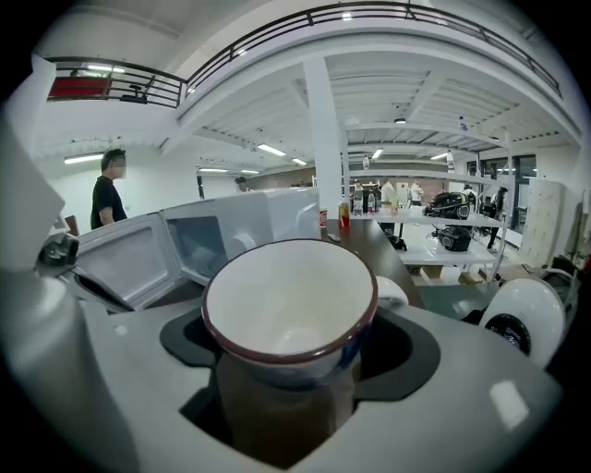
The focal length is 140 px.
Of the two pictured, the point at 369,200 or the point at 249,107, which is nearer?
the point at 369,200

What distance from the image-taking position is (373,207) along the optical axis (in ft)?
3.90

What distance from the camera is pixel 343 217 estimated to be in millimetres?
825

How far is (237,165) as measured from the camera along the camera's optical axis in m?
4.62

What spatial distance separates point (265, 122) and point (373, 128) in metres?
2.44

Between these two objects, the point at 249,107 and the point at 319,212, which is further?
the point at 249,107

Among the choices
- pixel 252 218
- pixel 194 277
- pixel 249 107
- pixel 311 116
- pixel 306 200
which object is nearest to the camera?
pixel 252 218

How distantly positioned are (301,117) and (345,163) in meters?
2.20

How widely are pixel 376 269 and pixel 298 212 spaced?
1.038 feet

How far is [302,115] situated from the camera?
2.31 metres

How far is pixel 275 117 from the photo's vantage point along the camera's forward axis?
2.31 metres

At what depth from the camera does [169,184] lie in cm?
263.6

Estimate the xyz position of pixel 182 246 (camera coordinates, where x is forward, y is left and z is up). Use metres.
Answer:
(0.394, 0.373, -0.045)

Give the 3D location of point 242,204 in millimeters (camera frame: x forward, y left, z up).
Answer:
(169, 65, 35)

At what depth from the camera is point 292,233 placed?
221 millimetres

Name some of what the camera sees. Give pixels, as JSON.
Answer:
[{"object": "cup", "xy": [288, 306]}]

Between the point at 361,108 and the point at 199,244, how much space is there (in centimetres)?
319.3

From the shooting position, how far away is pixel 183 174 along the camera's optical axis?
9.636 feet
